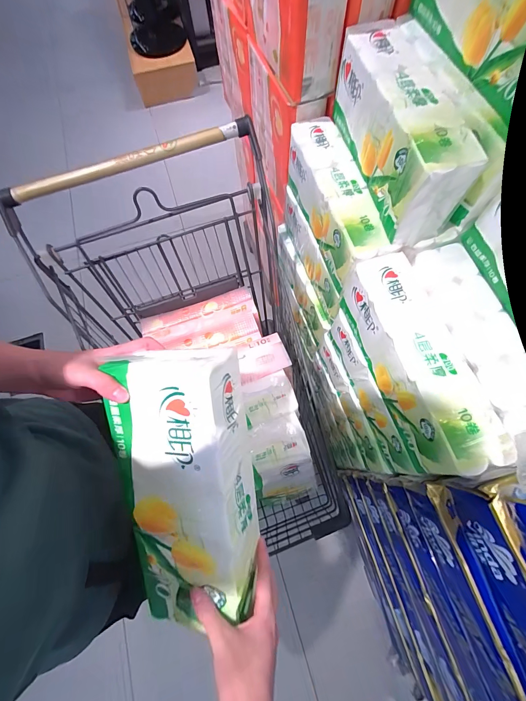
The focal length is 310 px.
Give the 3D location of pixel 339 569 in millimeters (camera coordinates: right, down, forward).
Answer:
(285, 818, 1139)

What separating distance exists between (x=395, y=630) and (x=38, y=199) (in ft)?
4.59

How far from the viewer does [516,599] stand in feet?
1.21

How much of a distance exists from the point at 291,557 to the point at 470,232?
4.097 ft

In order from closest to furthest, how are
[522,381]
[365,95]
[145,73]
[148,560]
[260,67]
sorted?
[148,560] → [522,381] → [365,95] → [260,67] → [145,73]

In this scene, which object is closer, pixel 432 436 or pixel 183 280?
pixel 432 436

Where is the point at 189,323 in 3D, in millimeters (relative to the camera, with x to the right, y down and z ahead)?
(-181, -67, 749)

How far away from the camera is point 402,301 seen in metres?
0.49

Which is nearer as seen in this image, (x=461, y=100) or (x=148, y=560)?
(x=148, y=560)

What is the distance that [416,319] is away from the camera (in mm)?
478

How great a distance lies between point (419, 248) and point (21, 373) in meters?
0.60

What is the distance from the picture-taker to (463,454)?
1.323 feet

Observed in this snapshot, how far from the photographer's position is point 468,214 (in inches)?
19.40

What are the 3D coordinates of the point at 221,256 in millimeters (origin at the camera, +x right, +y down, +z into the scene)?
(-98, -224, 731)

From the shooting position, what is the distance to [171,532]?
0.36 metres

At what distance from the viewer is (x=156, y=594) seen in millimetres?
394

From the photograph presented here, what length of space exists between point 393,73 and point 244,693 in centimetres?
79.8

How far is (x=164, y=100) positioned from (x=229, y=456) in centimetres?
276.7

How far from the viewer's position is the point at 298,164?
25.12 inches

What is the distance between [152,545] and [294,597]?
41.01 inches

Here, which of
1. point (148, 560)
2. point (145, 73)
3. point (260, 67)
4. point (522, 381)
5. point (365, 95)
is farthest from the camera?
point (145, 73)

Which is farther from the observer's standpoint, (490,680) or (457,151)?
(490,680)

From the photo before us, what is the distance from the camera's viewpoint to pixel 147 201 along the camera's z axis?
22.99 inches
